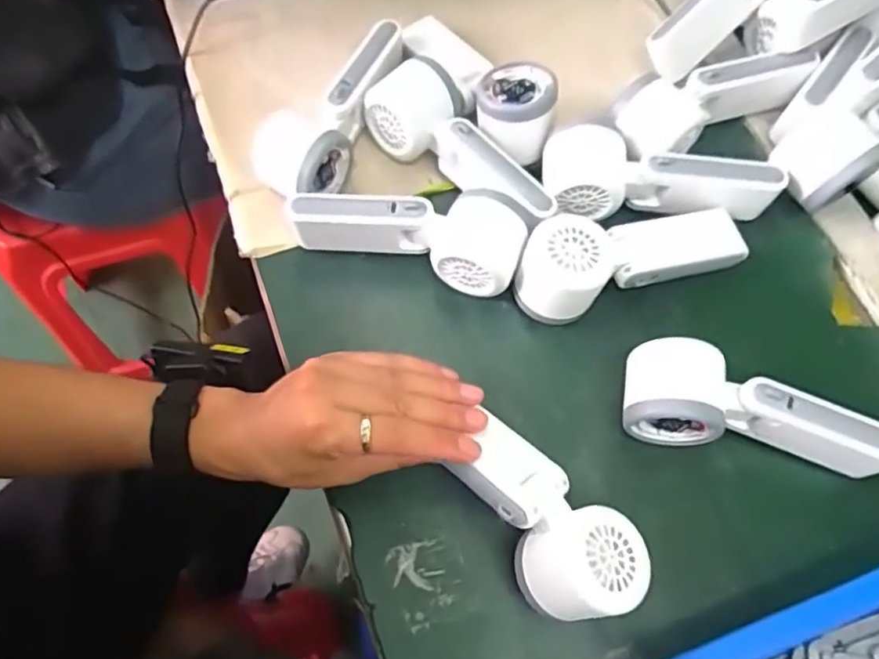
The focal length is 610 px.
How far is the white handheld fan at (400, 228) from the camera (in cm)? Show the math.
Opposite edges: (292, 198), (519, 263)
Physical size ≈ 16.7 cm
Size in the image = √((519 − 292)² + (263 − 198)²) = 236 px
Depth = focal length × physical size / size in the image = 610 × 16.7 / 236 = 43.2 cm
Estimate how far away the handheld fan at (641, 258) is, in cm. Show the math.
Opposite edges: (513, 292), (731, 217)
Physical size ≈ 16.1 cm
Size in the image = √((731 − 513)² + (292 − 217)²) = 231 px
Depth = focal length × physical size / size in the image = 610 × 16.1 / 231 = 42.5 cm
